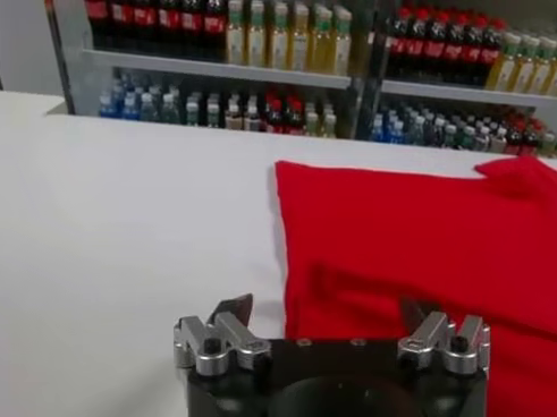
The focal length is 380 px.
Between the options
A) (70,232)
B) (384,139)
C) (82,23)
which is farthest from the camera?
(384,139)

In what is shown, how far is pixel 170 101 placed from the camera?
1.34m

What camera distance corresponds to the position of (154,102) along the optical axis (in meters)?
1.35

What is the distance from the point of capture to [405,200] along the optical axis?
45.8 cm

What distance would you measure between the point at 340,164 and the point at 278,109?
89.1cm

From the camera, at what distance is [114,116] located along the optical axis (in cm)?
134.3

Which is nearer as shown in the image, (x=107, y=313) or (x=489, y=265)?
(x=107, y=313)

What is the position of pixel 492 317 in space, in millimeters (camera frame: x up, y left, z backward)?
(-93, -182, -304)

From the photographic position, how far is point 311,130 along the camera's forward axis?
140.5cm

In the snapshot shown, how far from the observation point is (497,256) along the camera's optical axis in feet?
1.24

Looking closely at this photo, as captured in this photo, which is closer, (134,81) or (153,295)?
(153,295)

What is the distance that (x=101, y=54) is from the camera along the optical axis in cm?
123.1

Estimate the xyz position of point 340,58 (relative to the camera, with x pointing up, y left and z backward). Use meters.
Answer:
(0.513, -0.215, -1.275)

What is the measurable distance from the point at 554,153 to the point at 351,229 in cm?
153.0

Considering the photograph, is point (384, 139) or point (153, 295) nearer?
point (153, 295)

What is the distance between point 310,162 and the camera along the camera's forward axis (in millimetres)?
524

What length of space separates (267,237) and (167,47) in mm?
1092

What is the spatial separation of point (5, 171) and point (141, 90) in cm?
110.9

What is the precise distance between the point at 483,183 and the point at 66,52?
1231 millimetres

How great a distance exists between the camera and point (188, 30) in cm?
122.1

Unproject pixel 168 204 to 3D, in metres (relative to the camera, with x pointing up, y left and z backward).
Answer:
(0.004, 0.118, -0.414)

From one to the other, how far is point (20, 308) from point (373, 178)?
1.307 feet

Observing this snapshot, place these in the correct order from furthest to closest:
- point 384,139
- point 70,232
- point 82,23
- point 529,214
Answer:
point 384,139 → point 82,23 → point 529,214 → point 70,232
